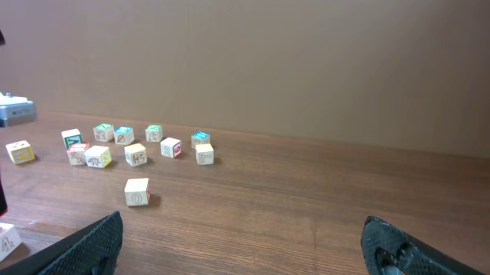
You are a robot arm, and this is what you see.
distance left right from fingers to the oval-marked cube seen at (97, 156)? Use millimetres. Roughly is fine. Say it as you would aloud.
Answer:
Left: two hundred sixty-four millimetres.
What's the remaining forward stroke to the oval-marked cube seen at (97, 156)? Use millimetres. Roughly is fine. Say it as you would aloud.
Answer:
Three hundred seventeen millimetres.
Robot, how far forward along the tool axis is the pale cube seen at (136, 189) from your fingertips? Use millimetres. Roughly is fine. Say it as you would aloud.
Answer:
Two hundred twenty-one millimetres.
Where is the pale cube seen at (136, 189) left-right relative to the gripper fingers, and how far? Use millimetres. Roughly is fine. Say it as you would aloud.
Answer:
Left: one hundred fifty-five millimetres.
